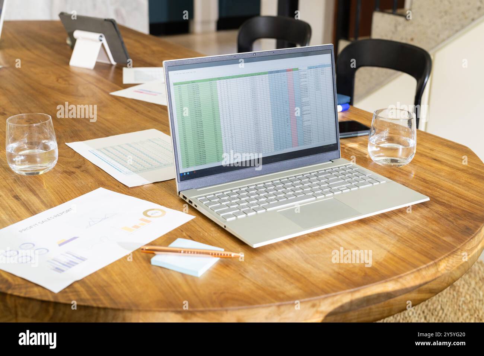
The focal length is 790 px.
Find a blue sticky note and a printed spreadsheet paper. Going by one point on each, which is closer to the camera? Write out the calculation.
Blue sticky note: at (187, 260), depth ~ 110.5 cm
Printed spreadsheet paper: at (131, 156), depth ~ 145.4 cm
Depths: 110.5 < 145.4
Closer: blue sticky note
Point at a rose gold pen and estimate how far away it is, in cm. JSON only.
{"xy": [188, 251], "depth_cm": 111.2}
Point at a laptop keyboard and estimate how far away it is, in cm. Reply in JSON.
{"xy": [289, 191], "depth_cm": 127.0}
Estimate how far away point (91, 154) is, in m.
1.463
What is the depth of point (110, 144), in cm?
151.3
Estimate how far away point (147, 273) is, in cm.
108.7
